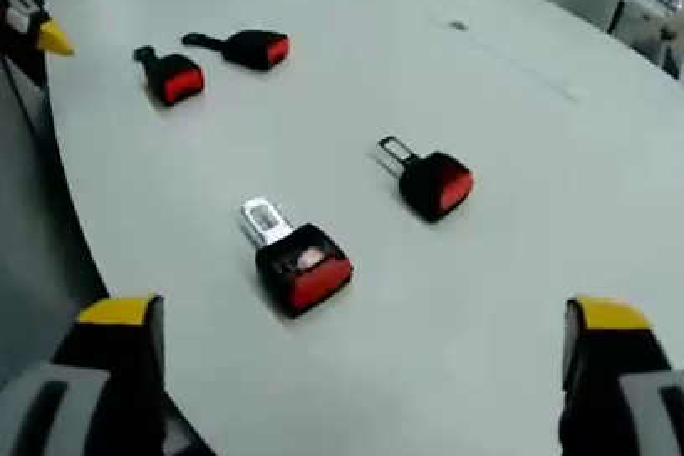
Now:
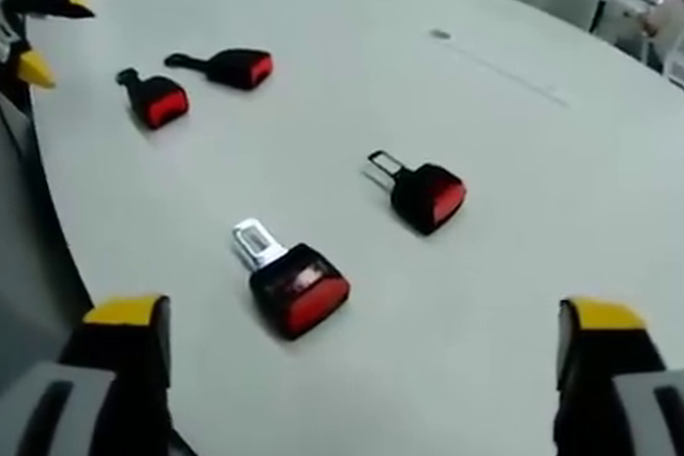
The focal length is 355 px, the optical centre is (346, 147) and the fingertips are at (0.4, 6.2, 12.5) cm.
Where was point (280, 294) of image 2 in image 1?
[285, 272]
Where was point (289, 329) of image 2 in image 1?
[291, 307]
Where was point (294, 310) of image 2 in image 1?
[297, 289]
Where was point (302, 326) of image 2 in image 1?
[305, 304]
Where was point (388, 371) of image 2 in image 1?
[387, 355]
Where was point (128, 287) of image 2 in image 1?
[133, 267]
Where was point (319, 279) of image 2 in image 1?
[323, 259]
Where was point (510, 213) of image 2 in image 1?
[516, 206]
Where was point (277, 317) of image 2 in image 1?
[280, 295]
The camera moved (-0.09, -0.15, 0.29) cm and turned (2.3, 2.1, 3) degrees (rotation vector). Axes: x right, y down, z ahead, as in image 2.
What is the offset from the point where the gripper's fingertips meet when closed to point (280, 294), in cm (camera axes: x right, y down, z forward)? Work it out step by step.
In image 1: (285, 272)
Lens distortion: small
With the camera's turn undone = (285, 272) rotated by (-2.3, -2.1, -3) degrees = (278, 293)
Shift in x = 278 - 280 = -2 px, too small to triangulate
Depth by eye ≈ 19.0 cm
Right of the camera ≈ -3.8 cm
Down from the camera ≈ 8.5 cm
From the fingertips = (right, down, depth) - fingertips = (-3.8, 8.5, 19.0) - (0.4, 6.2, 12.5) = (-4.2, 2.3, 6.5) cm
If I closed now, would that point be between the fingertips? no
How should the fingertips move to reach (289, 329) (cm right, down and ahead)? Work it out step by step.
In image 1: (291, 307)
Lens distortion: too large to triangulate
Depth by eye ≈ 18.5 cm
Right of the camera ≈ -3.3 cm
Down from the camera ≈ 10.6 cm
From the fingertips = (right, down, depth) - fingertips = (-3.3, 10.6, 18.5) - (0.4, 6.2, 12.5) = (-3.7, 4.4, 6.0) cm
If I closed now, would that point be between the fingertips? no
